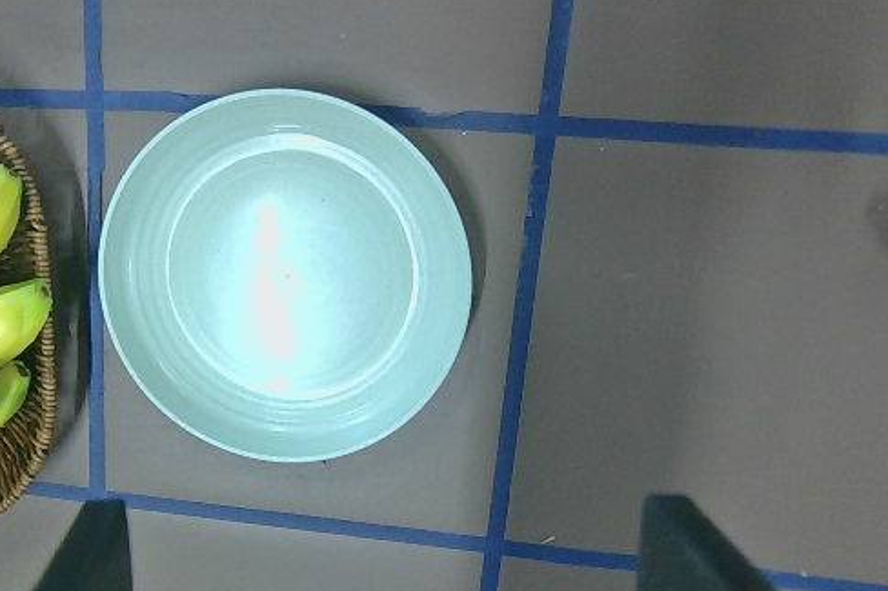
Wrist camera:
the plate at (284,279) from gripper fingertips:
30.4 centimetres
